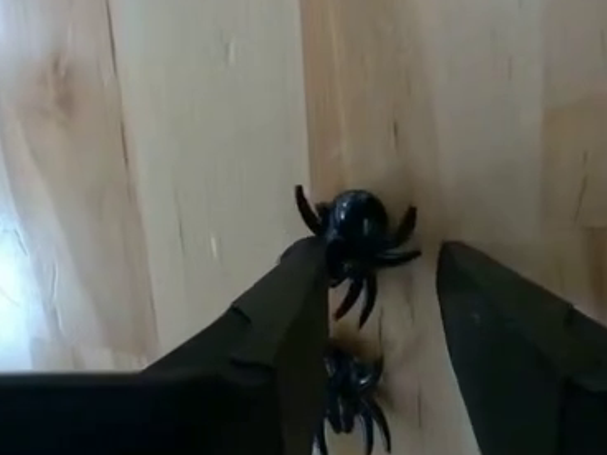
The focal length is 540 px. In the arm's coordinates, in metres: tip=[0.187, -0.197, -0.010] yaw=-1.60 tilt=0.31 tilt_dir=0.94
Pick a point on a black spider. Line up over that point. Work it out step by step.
Black spider: pixel (353, 226)
Going straight down, the gripper lands at: (387, 262)
Error right in the picture ≈ -0.006 m
Error up in the picture ≈ 0.008 m
Picture right, in the arm's axes = (cos(yaw), sin(yaw)) = (cos(-1.60), sin(-1.60)) = (-0.029, -1.000)
Picture up, in the arm's axes = (-sin(yaw), cos(yaw)) = (1.000, -0.029)
Move = error right × picture right + error up × picture up = -0.006 × (-0.029, -1.000) + 0.008 × (1.000, -0.029) = (0.008, 0.006) m
Goal = tip + move = (0.187, -0.197) + (0.008, 0.006) = (0.195, -0.191) m
Length of the move = √(0.008² + 0.006²) = 0.010 m
Lined up before the move (within 0.02 m)? 0.010 < 0.02, so yes
